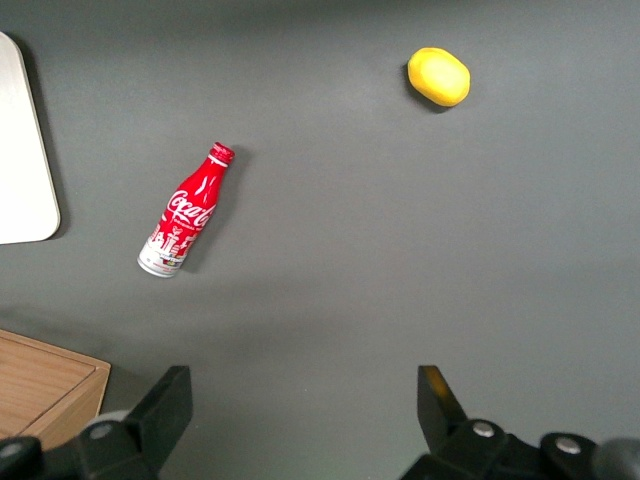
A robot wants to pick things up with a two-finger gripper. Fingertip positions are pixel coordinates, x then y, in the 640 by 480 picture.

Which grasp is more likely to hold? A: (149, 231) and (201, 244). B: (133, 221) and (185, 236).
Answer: A

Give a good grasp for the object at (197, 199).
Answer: [[168, 195], [215, 223]]

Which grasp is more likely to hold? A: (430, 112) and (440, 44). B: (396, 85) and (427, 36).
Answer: A

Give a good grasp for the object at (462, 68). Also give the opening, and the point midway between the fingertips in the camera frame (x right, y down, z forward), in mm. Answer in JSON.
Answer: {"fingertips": [[418, 104], [454, 53]], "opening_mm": 74, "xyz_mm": [139, -201, 477]}

